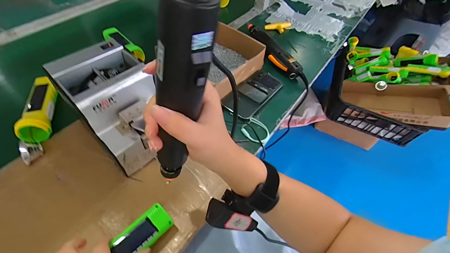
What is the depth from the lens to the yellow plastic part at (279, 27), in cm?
74.1
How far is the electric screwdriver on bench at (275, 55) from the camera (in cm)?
63.9
